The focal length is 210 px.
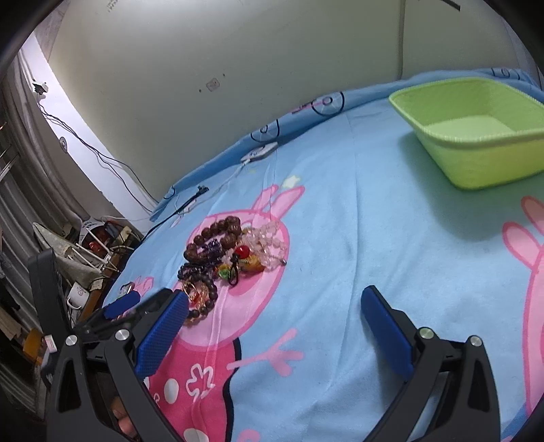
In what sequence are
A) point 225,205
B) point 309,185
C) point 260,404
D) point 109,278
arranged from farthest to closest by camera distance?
1. point 109,278
2. point 225,205
3. point 309,185
4. point 260,404

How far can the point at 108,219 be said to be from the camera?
67.4 centimetres

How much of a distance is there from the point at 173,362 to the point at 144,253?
395 mm

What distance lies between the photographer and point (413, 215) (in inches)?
5.16

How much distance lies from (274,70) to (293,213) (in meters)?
0.33

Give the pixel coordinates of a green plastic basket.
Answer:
[476,136]

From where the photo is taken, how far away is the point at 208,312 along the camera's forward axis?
0.615 ft

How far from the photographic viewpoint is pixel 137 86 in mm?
394

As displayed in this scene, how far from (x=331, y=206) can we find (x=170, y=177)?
2.128 ft

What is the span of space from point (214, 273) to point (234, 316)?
0.07m

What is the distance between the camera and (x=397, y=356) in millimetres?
64

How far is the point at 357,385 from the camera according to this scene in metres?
0.08

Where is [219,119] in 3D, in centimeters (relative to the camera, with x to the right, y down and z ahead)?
(-13.6, -28.3, 45.6)

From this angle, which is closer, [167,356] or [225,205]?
[167,356]

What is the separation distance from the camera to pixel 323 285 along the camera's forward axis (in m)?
0.14

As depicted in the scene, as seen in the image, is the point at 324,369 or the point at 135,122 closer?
the point at 324,369

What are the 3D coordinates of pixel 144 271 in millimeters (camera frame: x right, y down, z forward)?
(-277, 85, 382)

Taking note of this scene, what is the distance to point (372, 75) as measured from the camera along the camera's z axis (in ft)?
0.94
